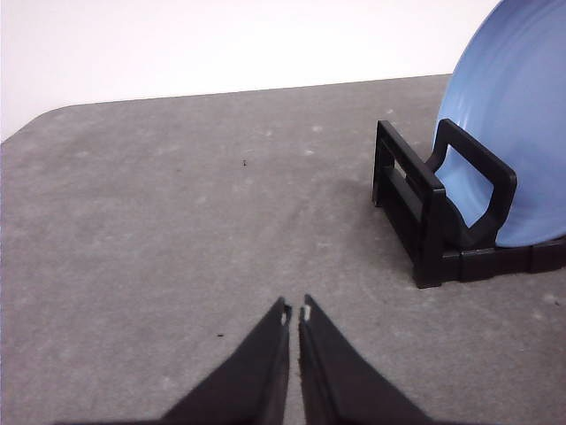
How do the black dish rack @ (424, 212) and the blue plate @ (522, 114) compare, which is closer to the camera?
The black dish rack
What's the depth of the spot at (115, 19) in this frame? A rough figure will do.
0.64m
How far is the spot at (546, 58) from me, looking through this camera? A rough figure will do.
0.30m
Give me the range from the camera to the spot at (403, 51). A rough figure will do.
0.69m
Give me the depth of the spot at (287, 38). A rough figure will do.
0.67m
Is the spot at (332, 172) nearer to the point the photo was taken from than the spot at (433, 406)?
Nope
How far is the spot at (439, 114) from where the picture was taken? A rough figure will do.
0.37m
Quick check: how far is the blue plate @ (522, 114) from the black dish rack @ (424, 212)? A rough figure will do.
0.13m
